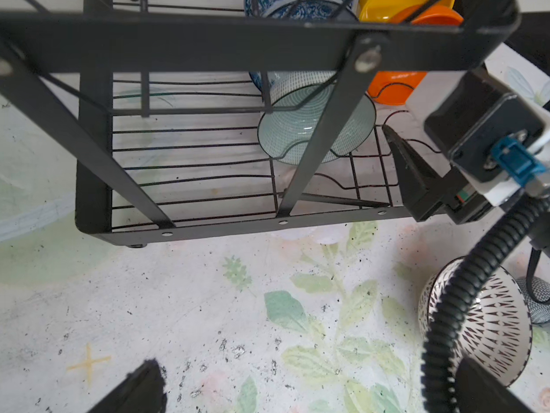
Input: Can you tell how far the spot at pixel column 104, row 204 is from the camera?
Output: 28.0 cm.
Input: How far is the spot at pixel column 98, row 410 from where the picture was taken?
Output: 7.6 cm.
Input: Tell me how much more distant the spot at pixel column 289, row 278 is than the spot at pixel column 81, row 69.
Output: 22.1 cm.
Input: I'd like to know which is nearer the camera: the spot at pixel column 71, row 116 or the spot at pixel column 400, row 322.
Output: The spot at pixel column 71, row 116.
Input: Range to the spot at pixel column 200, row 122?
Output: 33.6 cm.
